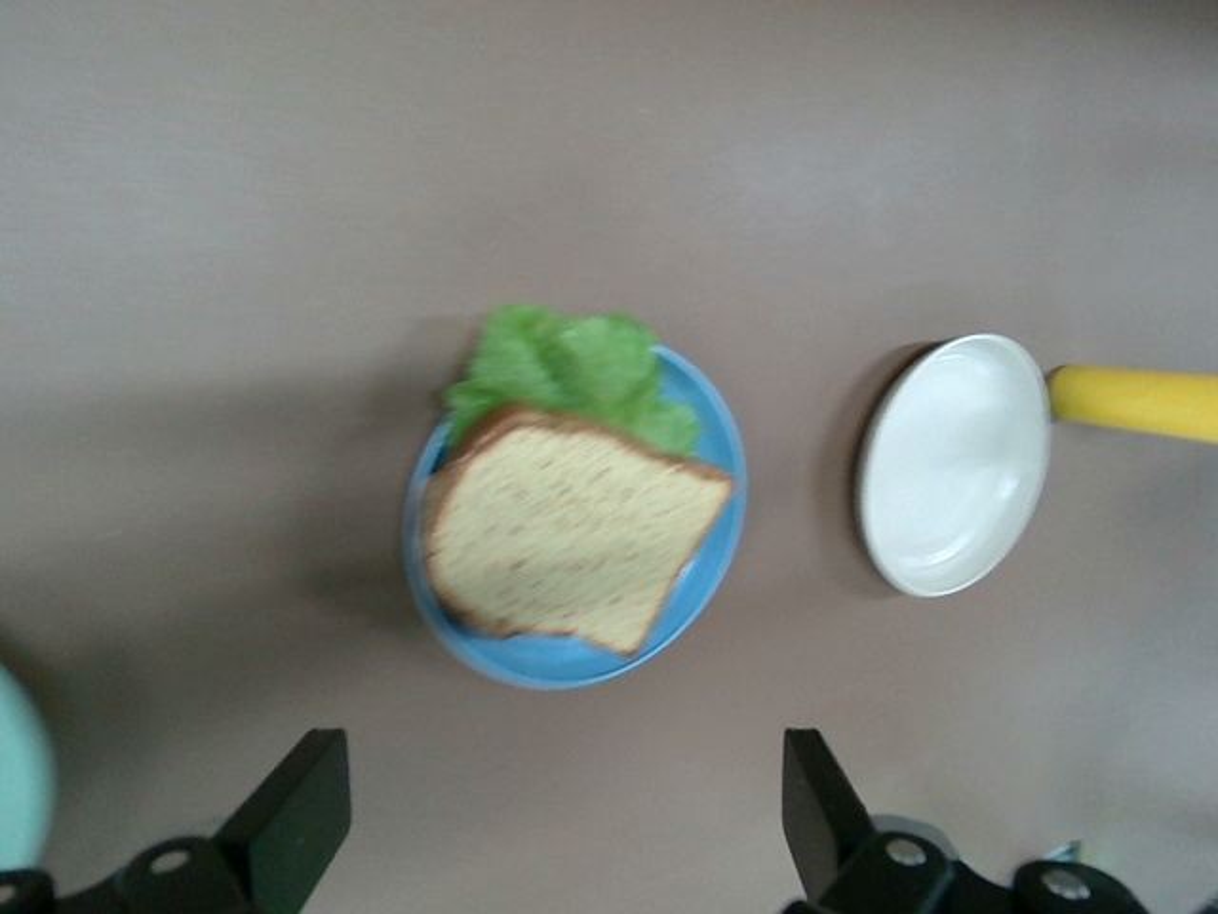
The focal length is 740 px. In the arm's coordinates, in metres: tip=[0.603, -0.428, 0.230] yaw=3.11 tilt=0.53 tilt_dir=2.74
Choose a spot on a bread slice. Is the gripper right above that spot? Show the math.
Bread slice: pixel (564, 528)
Going straight down, the gripper lands at: (366, 479)
Gap right in the image ≈ 0.082 m
Gap up in the image ≈ -0.023 m
Image right, in the arm's axes = (cos(yaw), sin(yaw)) = (cos(3.11), sin(3.11)) = (-1.000, 0.032)
Image up, in the arm's axes = (-sin(yaw), cos(yaw)) = (-0.032, -1.000)
Move = gap right × image right + gap up × image up = 0.082 × (-1.000, 0.032) + (-0.023) × (-0.032, -1.000) = (-0.081, 0.026) m
Target = tip + move = (0.603, -0.428) + (-0.081, 0.026) = (0.522, -0.402) m
Distance to move = √((-0.081)² + 0.026²) = 0.085 m
Lined up (within 0.02 m)? 0.085 ≥ 0.02, so no
